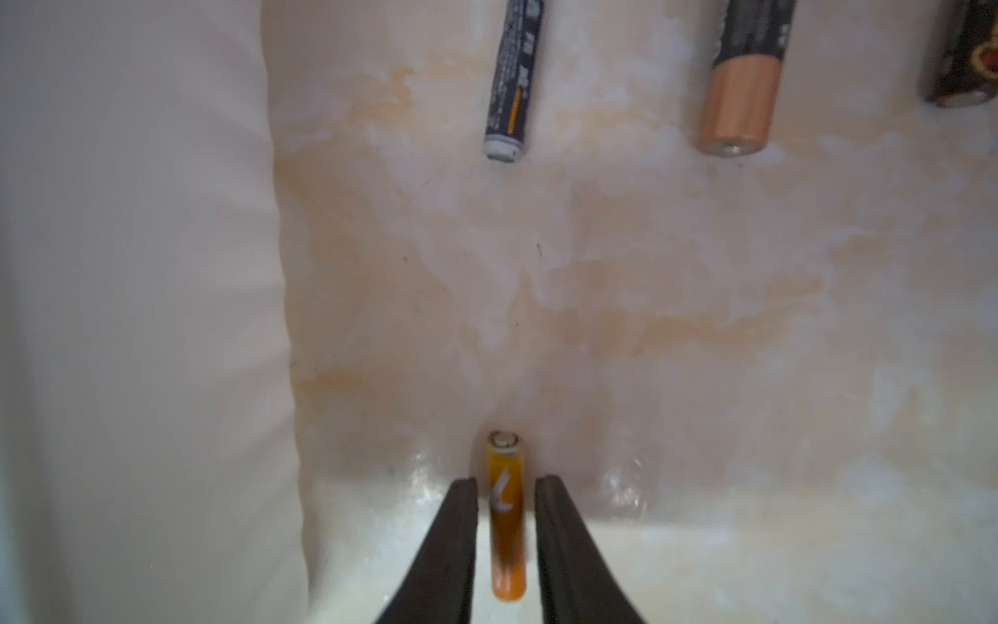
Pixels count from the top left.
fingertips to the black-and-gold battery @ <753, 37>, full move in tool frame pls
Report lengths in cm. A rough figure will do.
Right 5 cm, up 10 cm, forward 3 cm

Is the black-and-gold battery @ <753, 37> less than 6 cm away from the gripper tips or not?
No

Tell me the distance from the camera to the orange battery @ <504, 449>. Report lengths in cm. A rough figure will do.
Around 10 cm

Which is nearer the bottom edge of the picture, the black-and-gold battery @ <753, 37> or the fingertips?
The fingertips

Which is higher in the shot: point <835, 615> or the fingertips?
The fingertips

